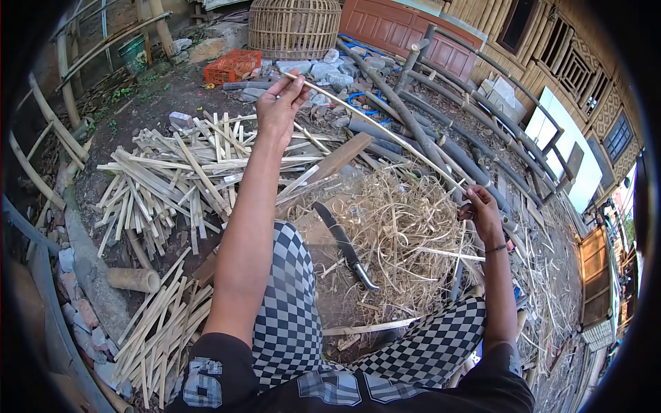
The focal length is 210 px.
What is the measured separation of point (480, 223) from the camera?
38.4 cm

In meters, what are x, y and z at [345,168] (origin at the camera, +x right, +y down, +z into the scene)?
(0.081, -0.162, 0.964)

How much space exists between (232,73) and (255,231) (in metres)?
1.317

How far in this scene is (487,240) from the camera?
363 mm

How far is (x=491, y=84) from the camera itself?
1820mm

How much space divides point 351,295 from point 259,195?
0.525 meters

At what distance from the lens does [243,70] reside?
1.223 metres

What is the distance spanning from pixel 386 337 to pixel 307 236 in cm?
47.0

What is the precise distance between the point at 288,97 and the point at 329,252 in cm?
56.2

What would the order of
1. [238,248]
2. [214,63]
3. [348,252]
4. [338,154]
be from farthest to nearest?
[214,63]
[338,154]
[348,252]
[238,248]

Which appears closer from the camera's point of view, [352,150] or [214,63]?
[352,150]

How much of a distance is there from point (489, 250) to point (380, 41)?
276.8 cm

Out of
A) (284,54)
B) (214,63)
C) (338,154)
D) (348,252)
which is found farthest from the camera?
(284,54)

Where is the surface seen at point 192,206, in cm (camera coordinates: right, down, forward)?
(-47.8, 1.0, 64.1)

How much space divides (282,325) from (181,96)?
1.452 metres

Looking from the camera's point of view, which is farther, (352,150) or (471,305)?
(352,150)

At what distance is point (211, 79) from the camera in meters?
1.220

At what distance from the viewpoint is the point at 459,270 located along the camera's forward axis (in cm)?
78.6

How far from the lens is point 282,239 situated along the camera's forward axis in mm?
354

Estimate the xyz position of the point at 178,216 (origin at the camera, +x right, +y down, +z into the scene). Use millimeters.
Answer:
(-599, 52, 701)

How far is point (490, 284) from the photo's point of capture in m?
0.337

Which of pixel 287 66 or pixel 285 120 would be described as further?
pixel 287 66

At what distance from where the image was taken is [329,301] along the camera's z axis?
656 millimetres
